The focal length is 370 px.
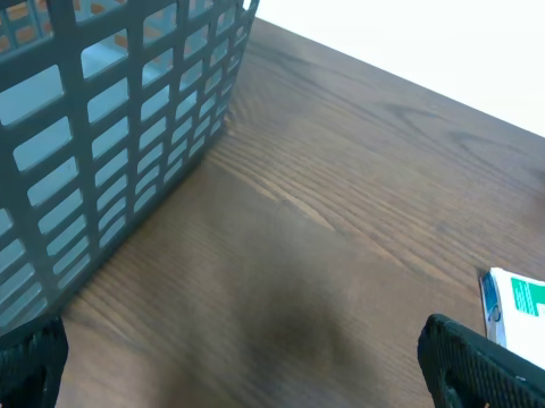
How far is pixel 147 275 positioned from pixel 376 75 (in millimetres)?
456

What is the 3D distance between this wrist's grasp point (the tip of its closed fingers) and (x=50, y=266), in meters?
0.153

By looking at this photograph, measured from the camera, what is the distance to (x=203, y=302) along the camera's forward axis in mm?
284

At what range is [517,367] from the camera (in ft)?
0.228

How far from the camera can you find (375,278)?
335mm

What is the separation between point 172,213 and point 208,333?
0.114 meters

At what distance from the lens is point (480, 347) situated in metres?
0.077

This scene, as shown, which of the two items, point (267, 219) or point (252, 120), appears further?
point (252, 120)

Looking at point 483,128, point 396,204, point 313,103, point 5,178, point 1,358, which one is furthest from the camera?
point 483,128

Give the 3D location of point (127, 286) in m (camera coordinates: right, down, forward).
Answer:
(-0.112, 0.064, 0.277)

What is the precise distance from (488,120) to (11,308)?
60.6cm

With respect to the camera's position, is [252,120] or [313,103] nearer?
[252,120]

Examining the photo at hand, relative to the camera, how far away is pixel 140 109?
0.193 metres

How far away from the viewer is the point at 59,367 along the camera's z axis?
95 millimetres

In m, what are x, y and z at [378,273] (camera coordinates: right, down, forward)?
(0.094, 0.063, 0.340)

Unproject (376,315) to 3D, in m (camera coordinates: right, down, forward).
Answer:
(0.085, 0.093, 0.313)

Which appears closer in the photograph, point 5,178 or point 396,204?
point 5,178

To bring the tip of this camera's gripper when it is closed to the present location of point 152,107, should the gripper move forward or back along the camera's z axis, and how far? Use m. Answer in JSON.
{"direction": "forward", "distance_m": 0.118}

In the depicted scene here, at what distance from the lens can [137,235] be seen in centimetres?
30.7

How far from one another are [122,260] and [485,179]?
0.421 meters

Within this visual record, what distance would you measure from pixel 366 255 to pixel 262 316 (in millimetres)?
119

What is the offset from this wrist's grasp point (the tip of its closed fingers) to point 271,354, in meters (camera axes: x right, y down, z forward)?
(0.008, 0.077, 0.177)

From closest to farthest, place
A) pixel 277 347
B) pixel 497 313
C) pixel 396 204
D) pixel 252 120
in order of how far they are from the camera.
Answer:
pixel 277 347 < pixel 497 313 < pixel 396 204 < pixel 252 120

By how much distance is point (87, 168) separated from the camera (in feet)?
0.576

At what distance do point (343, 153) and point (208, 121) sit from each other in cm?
17.8

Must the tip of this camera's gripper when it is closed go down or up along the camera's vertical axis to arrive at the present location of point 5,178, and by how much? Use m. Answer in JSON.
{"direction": "up", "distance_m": 0.043}

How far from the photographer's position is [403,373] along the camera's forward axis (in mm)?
287
